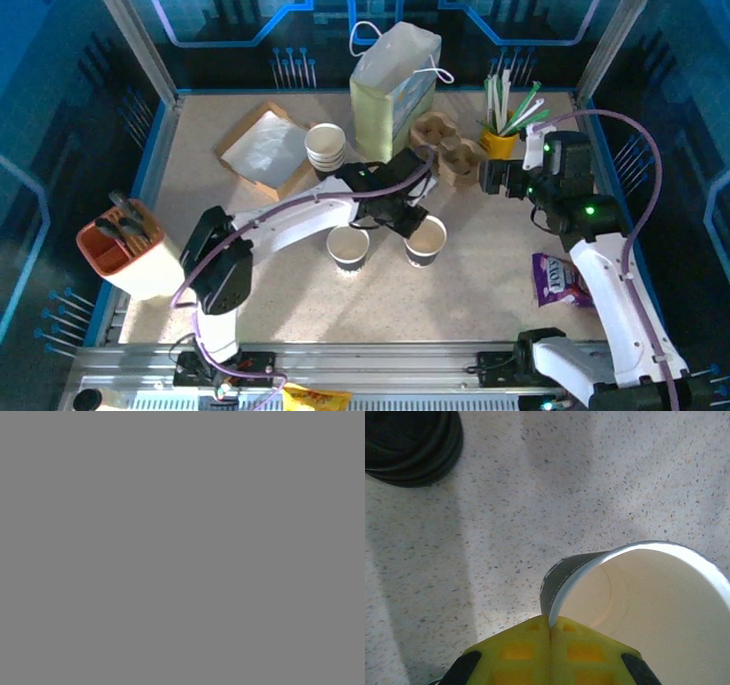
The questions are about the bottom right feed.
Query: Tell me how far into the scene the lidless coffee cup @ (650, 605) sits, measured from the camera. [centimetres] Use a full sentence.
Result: In this image, the depth of the lidless coffee cup @ (650, 605) is roughly 14.1 centimeters.
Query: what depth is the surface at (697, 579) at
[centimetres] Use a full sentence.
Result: The estimated depth of the surface at (697, 579) from the camera is 10.3 centimeters.
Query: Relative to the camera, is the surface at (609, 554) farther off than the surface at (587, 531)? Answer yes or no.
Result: no
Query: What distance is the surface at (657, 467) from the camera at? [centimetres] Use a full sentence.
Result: The distance between the camera and the surface at (657, 467) comes out to 23.3 centimeters.
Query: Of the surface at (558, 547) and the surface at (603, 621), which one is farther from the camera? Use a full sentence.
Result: Between the surface at (603, 621) and the surface at (558, 547), the object deeper in the scene is the surface at (558, 547).
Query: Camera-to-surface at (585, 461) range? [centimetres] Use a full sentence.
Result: From the viewpoint of this photo, the surface at (585, 461) is 22.2 centimeters away.
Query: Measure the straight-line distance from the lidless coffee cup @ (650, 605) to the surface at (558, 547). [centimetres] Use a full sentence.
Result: As the crow flies, the lidless coffee cup @ (650, 605) to the surface at (558, 547) is 10.2 centimeters.
